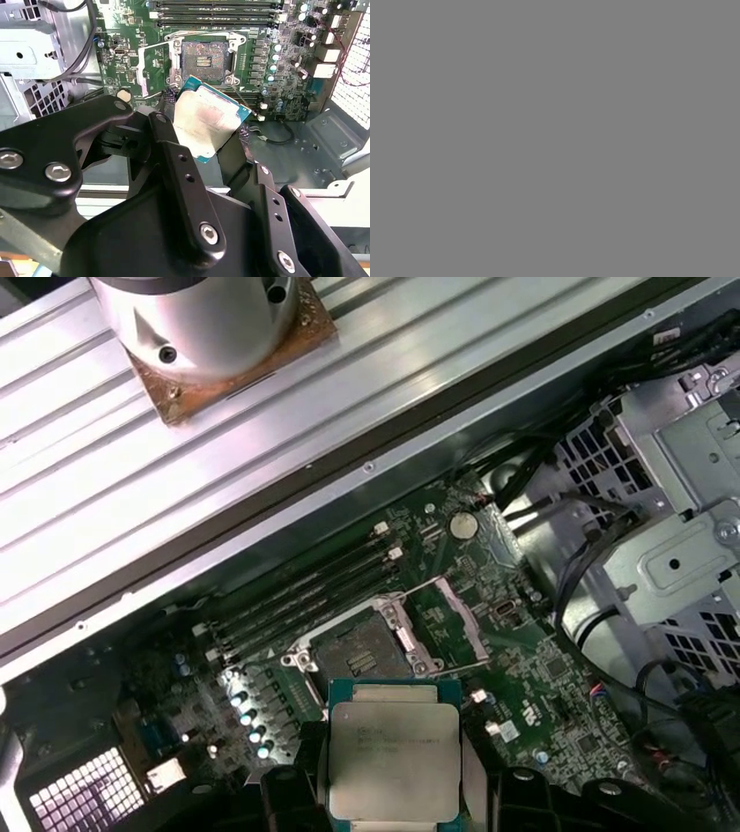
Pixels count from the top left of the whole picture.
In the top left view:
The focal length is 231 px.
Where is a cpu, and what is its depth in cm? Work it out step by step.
Location: (208, 121)
Opposite edges: (175, 103), (229, 137)
Size in the image = √((229 - 175)² + (137 - 103)²) = 64 px
Real size ≈ 4.1 cm
Distance from the camera = focal length × real size / size in the image = 231 × 4.1 / 64 = 14.8 cm
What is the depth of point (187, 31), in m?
0.283
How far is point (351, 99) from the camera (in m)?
0.255
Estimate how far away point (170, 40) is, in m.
0.288
